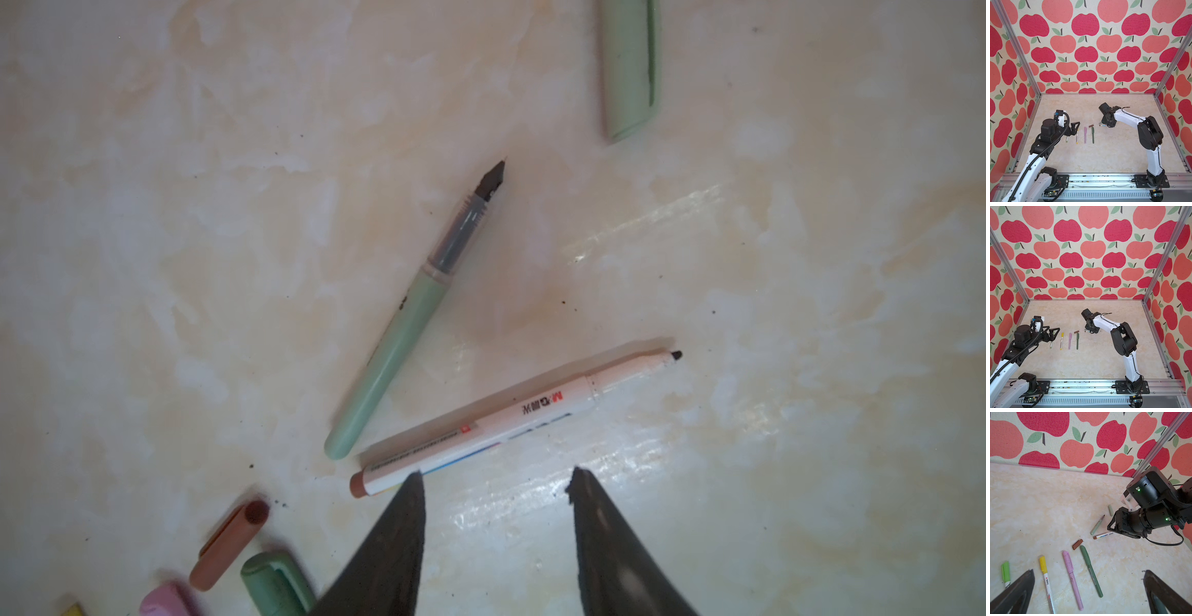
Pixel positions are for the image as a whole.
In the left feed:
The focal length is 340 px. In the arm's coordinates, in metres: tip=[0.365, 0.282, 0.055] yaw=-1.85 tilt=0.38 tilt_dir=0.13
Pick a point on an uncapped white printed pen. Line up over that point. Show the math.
Uncapped white printed pen: pixel (481, 433)
Where the gripper would land: (508, 433)
Offset right in the image ≈ -0.009 m
Offset up in the image ≈ -0.001 m
Image right, in the arm's axes = (cos(yaw), sin(yaw)) = (cos(-1.85), sin(-1.85)) = (-0.276, -0.961)
Image up, in the arm's axes = (-sin(yaw), cos(yaw)) = (0.961, -0.276)
Move = offset right · image right + offset up · image up = -0.009 · (-0.276, -0.961) + (-0.001) · (0.961, -0.276) = (0.002, 0.009) m
Target = tip + move = (0.365, 0.282) + (0.002, 0.009) = (0.367, 0.291) m
Length of the move = √(0.002² + 0.009²) = 0.009 m
Already lined up (within 0.02 m)? 0.009 < 0.02, so yes
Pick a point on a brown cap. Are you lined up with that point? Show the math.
Brown cap: pixel (229, 548)
Where the gripper would land: (508, 433)
Offset right in the image ≈ -0.117 m
Offset up in the image ≈ -0.055 m
Image right, in the arm's axes = (cos(yaw), sin(yaw)) = (cos(-1.85), sin(-1.85)) = (-0.276, -0.961)
Image up, in the arm's axes = (-sin(yaw), cos(yaw)) = (0.961, -0.276)
Move = offset right · image right + offset up · image up = -0.117 · (-0.276, -0.961) + (-0.055) · (0.961, -0.276) = (-0.021, 0.128) m
Target = tip + move = (0.365, 0.282) + (-0.021, 0.128) = (0.344, 0.410) m
Length of the move = √((-0.021)² + 0.128²) = 0.130 m
Lined up (within 0.02 m)? 0.130 ≥ 0.02, so no
